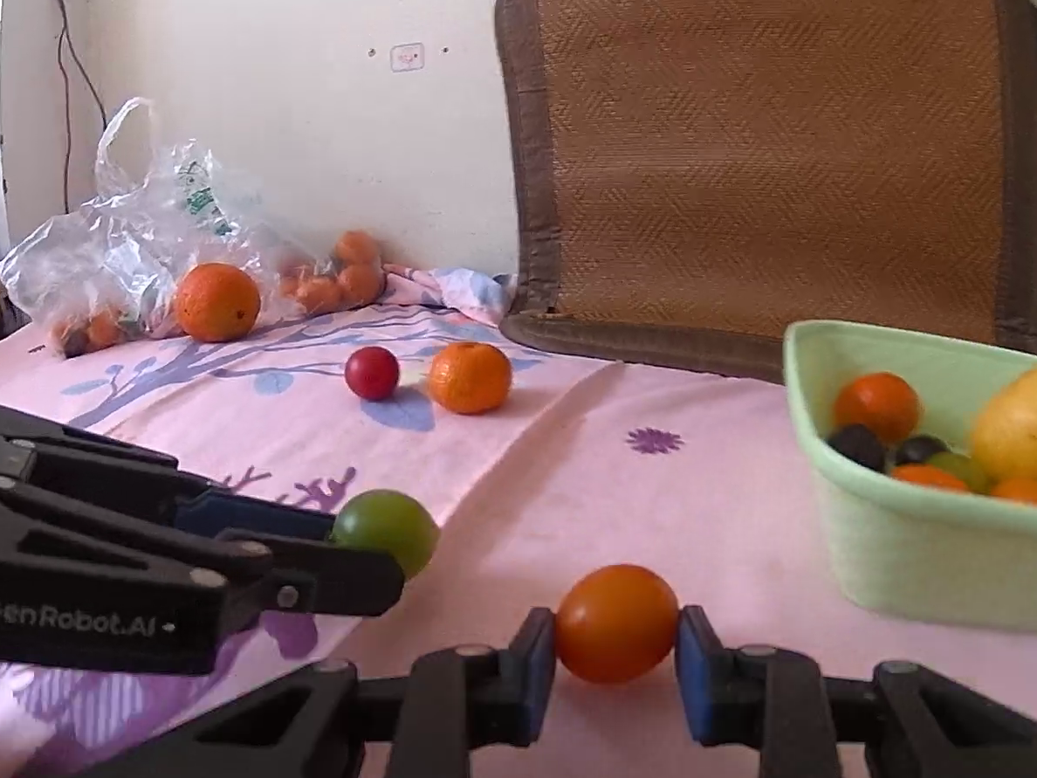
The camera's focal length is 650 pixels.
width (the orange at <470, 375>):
4.2cm
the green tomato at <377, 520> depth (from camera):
17.9cm
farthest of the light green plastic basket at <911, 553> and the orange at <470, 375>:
the orange
